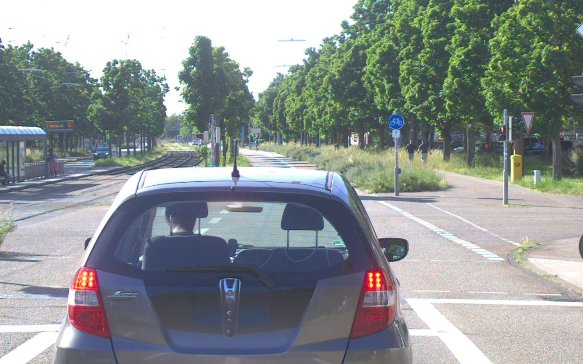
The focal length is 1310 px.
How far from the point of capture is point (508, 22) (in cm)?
5696

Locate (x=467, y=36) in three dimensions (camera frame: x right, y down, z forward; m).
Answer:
(9.02, -7.44, 67.14)

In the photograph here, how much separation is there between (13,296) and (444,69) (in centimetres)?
6400

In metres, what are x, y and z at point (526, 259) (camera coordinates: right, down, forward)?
(3.98, 1.31, 22.15)

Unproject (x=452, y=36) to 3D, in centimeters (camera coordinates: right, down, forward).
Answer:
(932, -839, 7607)

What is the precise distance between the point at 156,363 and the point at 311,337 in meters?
0.68

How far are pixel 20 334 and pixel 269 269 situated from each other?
4614mm

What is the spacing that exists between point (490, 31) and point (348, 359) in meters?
62.5

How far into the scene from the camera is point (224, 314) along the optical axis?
18.9 ft

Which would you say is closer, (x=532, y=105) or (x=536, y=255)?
(x=536, y=255)

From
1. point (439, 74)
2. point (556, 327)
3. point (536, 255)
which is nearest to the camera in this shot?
point (556, 327)

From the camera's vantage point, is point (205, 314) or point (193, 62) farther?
point (193, 62)

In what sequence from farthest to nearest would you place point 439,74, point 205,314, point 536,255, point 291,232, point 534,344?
point 439,74 → point 536,255 → point 534,344 → point 291,232 → point 205,314

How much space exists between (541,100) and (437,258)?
33.6 m

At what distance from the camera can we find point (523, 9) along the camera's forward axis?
57.4 m

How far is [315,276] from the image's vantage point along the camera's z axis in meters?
6.71

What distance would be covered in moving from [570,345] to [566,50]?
41.5 metres

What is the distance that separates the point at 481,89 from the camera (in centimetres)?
6559

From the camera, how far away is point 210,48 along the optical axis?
185 feet

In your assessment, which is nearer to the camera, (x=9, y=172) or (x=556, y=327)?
(x=556, y=327)

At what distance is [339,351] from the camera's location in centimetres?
573

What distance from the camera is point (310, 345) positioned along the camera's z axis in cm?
573

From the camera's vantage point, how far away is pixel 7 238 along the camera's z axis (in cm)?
2287
